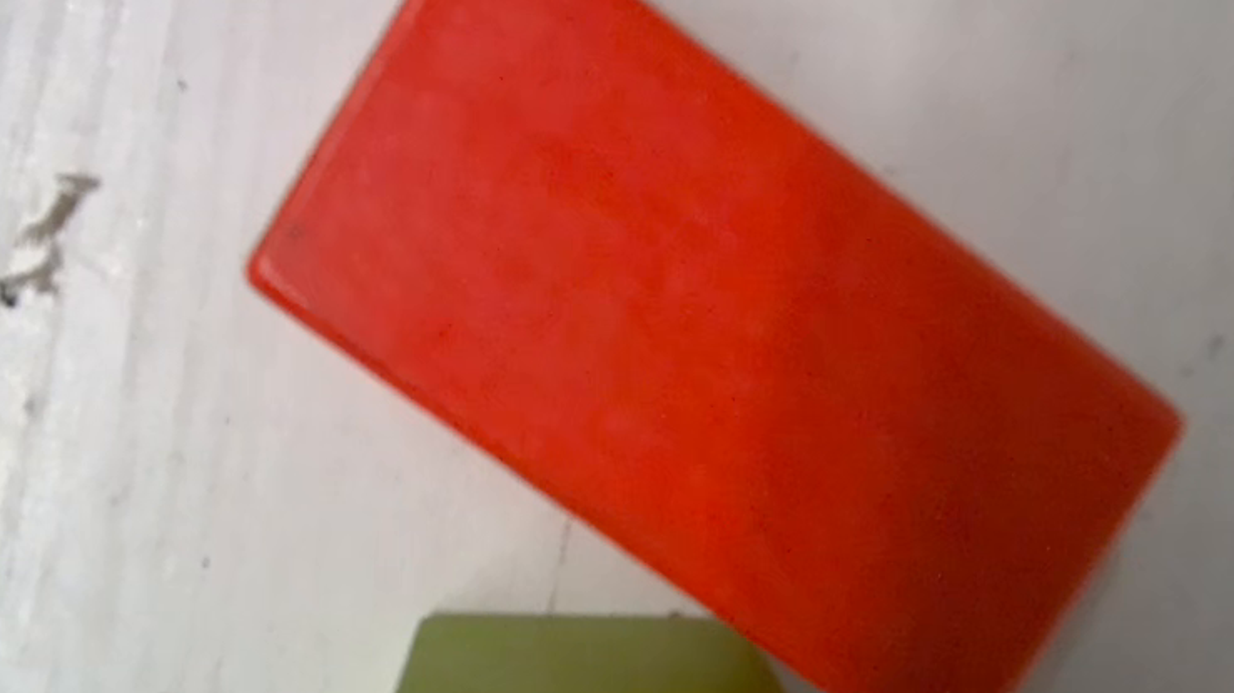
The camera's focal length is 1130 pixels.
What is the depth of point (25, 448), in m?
0.102
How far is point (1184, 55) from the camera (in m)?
0.105
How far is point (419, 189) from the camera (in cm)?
7.4
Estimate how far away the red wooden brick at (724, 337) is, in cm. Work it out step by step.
Actual size ≈ 5.9 cm
Opposite edges: (360, 78), (1079, 589)
Size in the image = sqrt((1079 - 360)^2 + (589 - 78)^2) = 882 px
Depth = focal length * actual size / size in the image = 1130 * 5.9 / 882 = 7.6 cm
